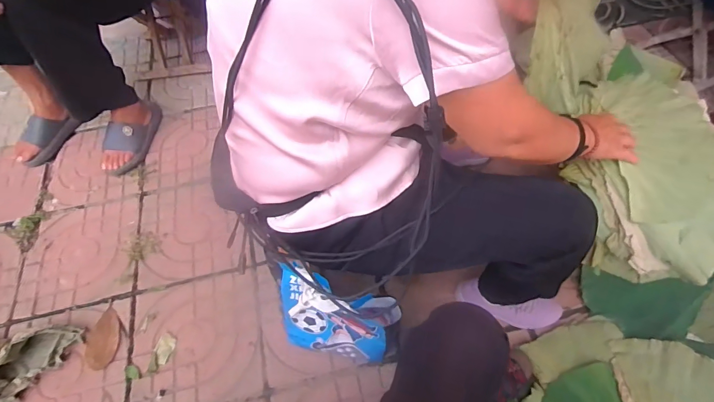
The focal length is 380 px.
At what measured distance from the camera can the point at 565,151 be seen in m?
0.54

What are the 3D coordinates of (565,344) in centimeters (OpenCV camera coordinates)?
(45.9, 31.5, 83.3)

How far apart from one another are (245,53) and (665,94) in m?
0.86

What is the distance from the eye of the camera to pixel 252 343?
34.46 inches

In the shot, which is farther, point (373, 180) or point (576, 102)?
point (576, 102)

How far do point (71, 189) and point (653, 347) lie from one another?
1.56 m

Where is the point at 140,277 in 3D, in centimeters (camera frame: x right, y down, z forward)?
(-55.7, 19.6, 97.7)

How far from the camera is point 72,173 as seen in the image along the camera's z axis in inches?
46.31

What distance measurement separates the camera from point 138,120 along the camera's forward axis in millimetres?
1197

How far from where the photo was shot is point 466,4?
1.218 feet

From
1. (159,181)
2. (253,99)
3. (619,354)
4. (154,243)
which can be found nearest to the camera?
(253,99)

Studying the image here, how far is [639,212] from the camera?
658mm

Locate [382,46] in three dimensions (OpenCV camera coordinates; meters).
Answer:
(0.026, -0.159, 0.392)

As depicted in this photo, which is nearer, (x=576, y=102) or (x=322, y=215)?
(x=322, y=215)

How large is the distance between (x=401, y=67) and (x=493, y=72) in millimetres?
98

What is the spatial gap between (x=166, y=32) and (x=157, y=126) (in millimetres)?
430

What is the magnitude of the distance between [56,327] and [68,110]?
0.72 meters

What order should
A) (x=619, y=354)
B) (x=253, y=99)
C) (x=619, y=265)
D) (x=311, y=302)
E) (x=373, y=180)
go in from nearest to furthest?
1. (x=253, y=99)
2. (x=373, y=180)
3. (x=311, y=302)
4. (x=619, y=265)
5. (x=619, y=354)

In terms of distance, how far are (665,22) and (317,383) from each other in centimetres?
179.3

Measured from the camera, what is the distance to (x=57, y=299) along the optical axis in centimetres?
95.4

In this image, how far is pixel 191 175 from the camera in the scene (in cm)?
116.2

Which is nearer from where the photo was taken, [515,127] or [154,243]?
[515,127]

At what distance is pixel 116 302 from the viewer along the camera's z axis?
94.9 centimetres
